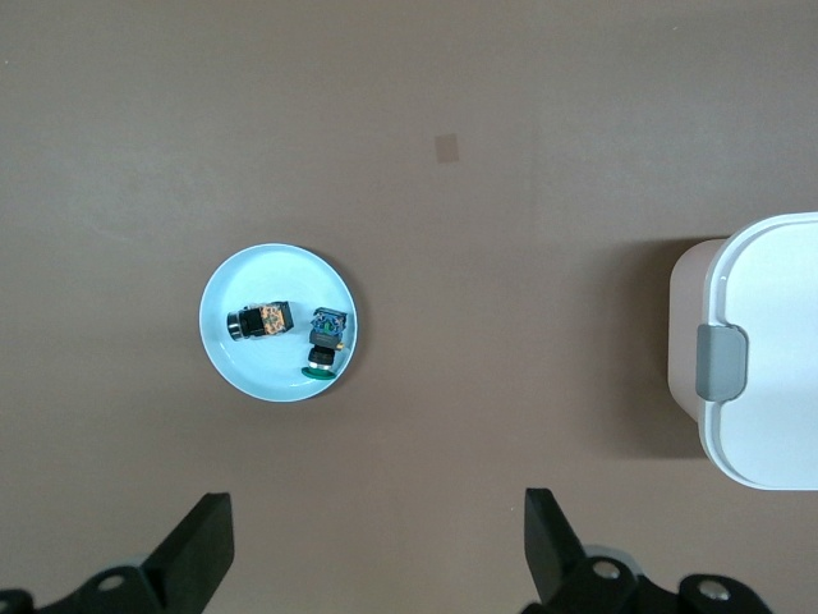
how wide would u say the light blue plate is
18.7 cm.
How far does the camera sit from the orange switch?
56.2 cm.
